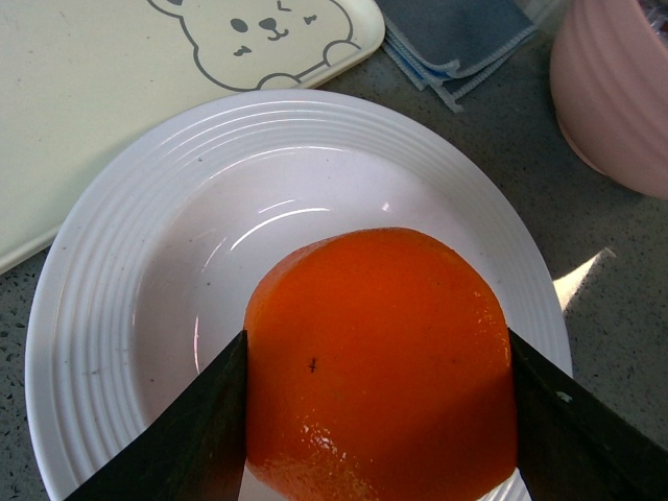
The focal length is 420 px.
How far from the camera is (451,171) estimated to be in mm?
213

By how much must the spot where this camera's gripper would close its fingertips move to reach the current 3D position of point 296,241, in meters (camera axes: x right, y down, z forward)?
(-0.026, -0.028, 0.095)

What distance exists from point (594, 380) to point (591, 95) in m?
0.168

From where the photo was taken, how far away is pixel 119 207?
0.150m

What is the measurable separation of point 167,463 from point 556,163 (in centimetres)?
31.0

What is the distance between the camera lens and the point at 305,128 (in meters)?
0.192

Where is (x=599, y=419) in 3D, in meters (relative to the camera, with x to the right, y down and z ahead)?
(0.045, 0.028, 0.070)

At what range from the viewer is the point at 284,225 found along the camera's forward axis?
0.196m

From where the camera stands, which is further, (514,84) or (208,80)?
(514,84)

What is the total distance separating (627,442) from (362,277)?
5.3 cm

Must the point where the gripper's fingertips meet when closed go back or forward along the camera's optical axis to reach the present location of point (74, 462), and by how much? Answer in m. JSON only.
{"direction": "forward", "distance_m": 0.018}

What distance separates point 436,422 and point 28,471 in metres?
0.145

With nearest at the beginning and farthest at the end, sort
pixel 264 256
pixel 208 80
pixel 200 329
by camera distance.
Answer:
pixel 200 329
pixel 264 256
pixel 208 80

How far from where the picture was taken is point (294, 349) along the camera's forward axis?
0.084 meters

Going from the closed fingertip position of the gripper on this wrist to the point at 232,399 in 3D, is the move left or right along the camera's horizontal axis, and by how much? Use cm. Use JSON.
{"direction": "left", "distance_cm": 2.8}

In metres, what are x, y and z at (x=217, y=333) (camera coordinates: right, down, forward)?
(-0.047, 0.032, 0.171)

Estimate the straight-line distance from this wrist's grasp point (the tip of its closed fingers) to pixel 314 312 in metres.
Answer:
0.023

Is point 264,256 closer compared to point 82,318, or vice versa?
point 82,318

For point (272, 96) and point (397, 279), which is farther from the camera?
point (272, 96)

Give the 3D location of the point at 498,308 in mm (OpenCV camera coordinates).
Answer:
(37, 12, 93)

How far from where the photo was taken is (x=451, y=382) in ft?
0.273

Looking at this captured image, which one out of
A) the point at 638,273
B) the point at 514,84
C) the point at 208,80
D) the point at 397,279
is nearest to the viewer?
the point at 397,279

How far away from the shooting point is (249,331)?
93mm

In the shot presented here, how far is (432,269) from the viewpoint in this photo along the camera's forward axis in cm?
9.2

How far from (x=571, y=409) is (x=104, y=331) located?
0.438 ft

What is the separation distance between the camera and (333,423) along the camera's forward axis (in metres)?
0.079

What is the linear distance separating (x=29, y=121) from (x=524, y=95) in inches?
12.28
